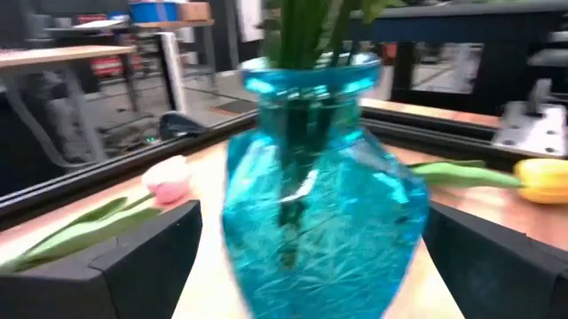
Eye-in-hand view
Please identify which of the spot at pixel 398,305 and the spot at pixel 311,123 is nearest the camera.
The spot at pixel 311,123 is closer.
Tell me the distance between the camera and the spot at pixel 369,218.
The spot at pixel 369,218 sits about 87 mm away.
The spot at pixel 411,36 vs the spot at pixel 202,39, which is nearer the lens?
The spot at pixel 411,36 is closer.
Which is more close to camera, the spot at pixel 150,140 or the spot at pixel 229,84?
The spot at pixel 150,140, I think.
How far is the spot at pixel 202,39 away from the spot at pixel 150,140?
Looks like 1844 mm.
